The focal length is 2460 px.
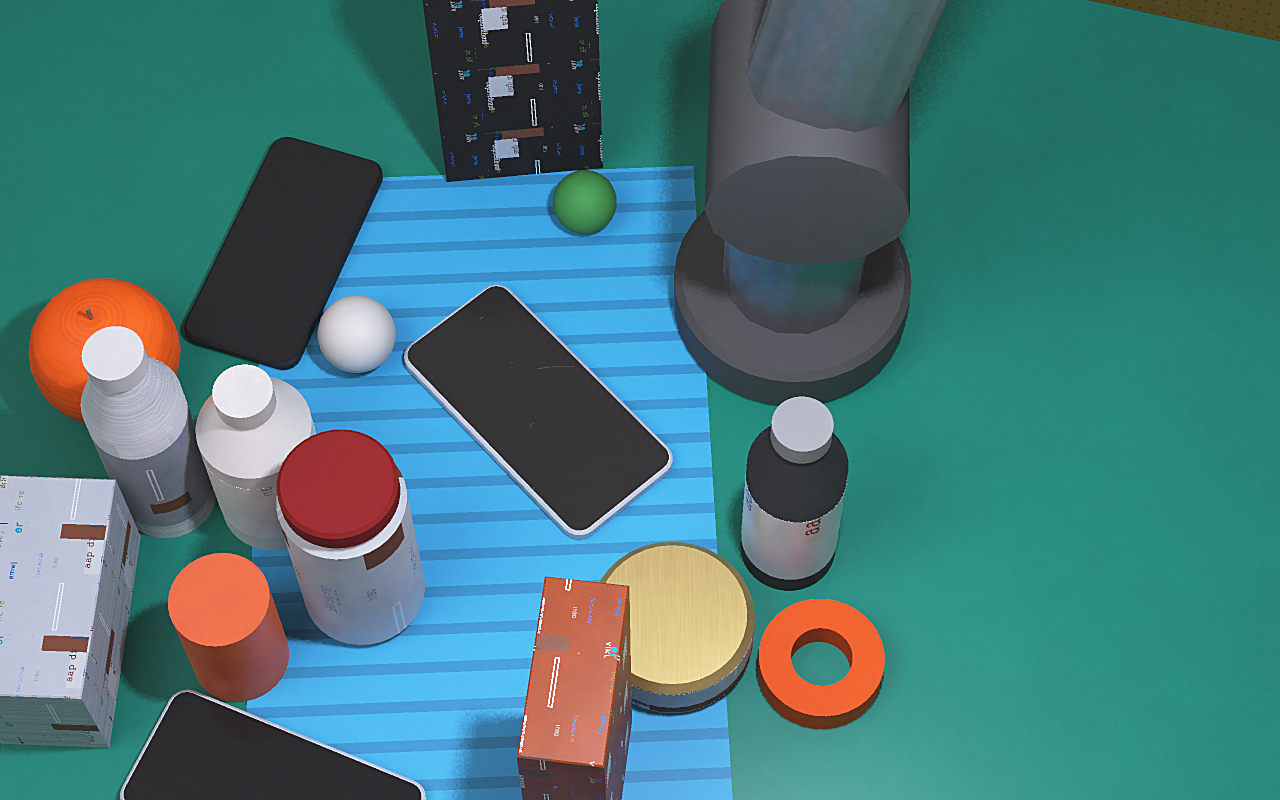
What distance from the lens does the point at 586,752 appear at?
1078mm

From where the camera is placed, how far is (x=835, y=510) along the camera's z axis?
48.85 inches

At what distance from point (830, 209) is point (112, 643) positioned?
0.430 m

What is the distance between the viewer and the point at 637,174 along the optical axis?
1430 millimetres

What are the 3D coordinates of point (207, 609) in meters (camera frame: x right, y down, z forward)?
(-0.214, 0.104, 1.220)

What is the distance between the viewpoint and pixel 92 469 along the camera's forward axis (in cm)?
134.3

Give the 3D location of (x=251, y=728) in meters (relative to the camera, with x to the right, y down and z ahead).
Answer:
(-0.199, 0.169, 1.263)

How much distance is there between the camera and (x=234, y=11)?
1.486 metres

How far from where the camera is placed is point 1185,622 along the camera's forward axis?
1299mm

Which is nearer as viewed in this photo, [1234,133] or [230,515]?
[230,515]

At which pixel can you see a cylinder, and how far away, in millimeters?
(229, 626), 1216 millimeters

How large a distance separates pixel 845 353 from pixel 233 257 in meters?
0.351

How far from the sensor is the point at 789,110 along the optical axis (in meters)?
1.161

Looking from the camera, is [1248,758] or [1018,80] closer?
[1248,758]

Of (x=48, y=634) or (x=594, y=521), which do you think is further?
(x=594, y=521)

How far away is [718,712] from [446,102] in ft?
1.203

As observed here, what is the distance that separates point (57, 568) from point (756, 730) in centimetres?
36.5

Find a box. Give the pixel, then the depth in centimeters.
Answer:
(578,694), 109.1 centimeters

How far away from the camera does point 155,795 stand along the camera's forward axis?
1.247 m
